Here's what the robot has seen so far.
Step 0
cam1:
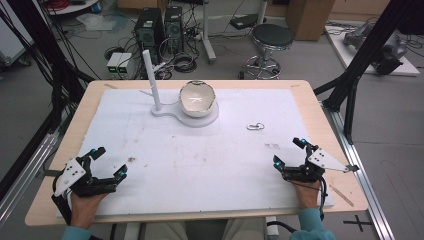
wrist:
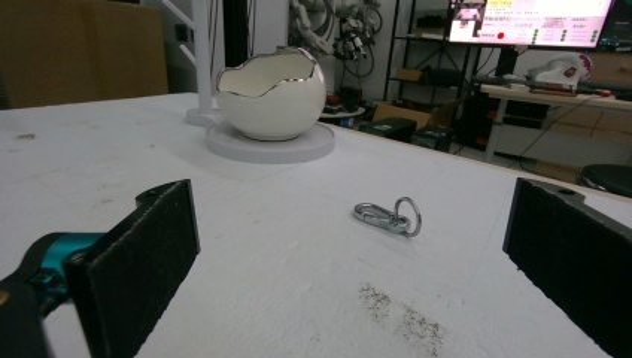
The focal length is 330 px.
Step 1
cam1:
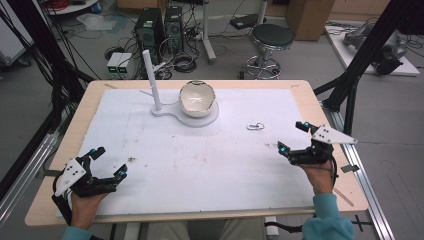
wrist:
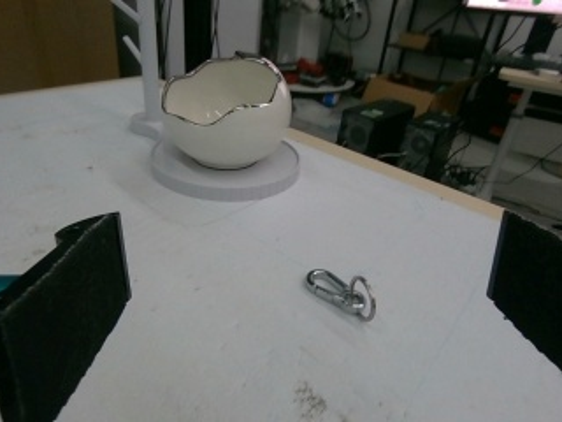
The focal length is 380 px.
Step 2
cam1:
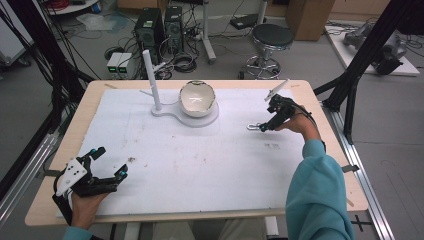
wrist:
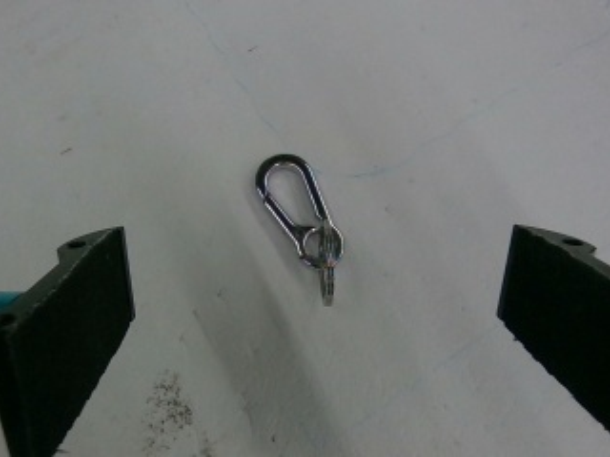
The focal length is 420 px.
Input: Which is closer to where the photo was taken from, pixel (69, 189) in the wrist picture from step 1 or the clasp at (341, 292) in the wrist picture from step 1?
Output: clasp at (341, 292) in the wrist picture from step 1
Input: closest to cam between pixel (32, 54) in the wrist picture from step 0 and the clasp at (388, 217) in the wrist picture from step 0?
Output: clasp at (388, 217) in the wrist picture from step 0
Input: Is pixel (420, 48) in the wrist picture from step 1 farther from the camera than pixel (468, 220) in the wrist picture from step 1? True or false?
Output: True
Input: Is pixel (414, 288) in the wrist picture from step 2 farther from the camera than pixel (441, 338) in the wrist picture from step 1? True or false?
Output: False
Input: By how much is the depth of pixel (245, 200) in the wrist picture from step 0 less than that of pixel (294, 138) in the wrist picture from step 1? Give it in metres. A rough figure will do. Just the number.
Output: 0.30
